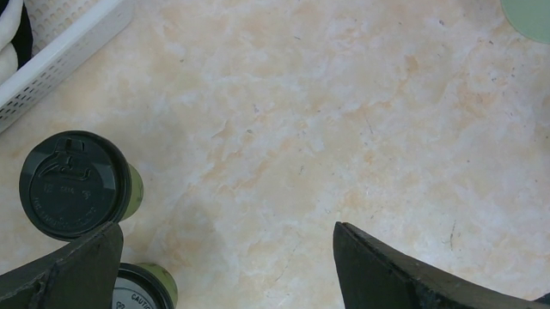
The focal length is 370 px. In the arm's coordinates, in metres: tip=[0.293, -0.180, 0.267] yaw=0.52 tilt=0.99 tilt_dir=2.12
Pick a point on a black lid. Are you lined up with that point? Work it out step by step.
Black lid: pixel (74, 173)
Going straight down, the gripper lands at: (238, 230)
Error right in the picture ≈ -0.126 m
Error up in the picture ≈ 0.044 m
Picture right, in the arm's axes = (cos(yaw), sin(yaw)) = (cos(0.52), sin(0.52)) = (0.868, 0.497)
Picture up, in the arm's axes = (-sin(yaw), cos(yaw)) = (-0.497, 0.868)
Move = error right × picture right + error up × picture up = -0.126 × (0.868, 0.497) + 0.044 × (-0.497, 0.868) = (-0.131, -0.024) m
Target = tip + move = (0.293, -0.180) + (-0.131, -0.024) = (0.162, -0.204) m
Distance to move = √((-0.131)² + (-0.024)²) = 0.133 m
Lined up (within 0.02 m)? 0.133 ≥ 0.02, so no
